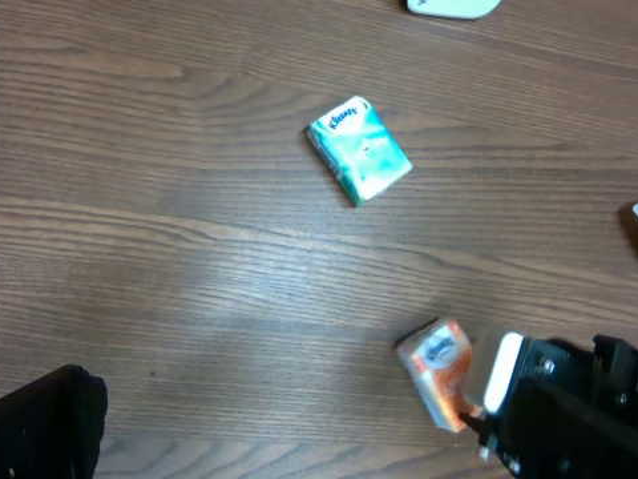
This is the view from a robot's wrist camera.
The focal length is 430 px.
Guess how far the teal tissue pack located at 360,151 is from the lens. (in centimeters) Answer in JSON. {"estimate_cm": 33.9}
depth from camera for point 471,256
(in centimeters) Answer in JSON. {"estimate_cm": 38.4}
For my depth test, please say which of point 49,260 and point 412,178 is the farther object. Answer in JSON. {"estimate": "point 412,178"}
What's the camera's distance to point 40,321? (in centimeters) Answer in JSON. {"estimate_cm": 29.2}
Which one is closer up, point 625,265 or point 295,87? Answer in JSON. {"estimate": "point 295,87"}
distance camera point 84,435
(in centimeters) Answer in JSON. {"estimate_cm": 9.1}
